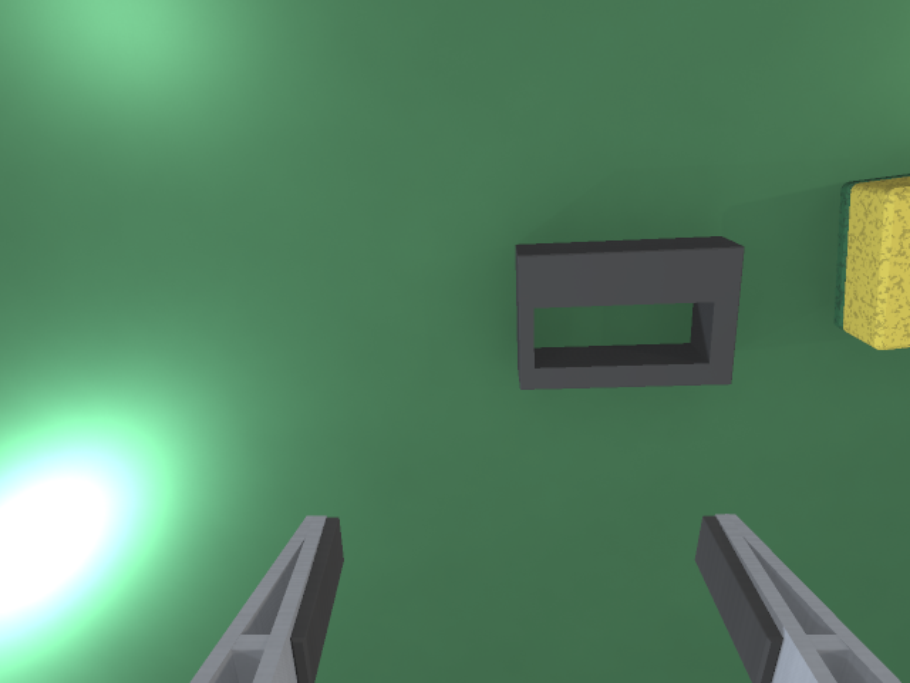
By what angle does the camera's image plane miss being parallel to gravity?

71 deg

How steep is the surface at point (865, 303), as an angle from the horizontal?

90 deg

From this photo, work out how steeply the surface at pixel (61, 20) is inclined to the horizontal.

0 deg

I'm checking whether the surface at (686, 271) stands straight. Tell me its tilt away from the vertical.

90 deg

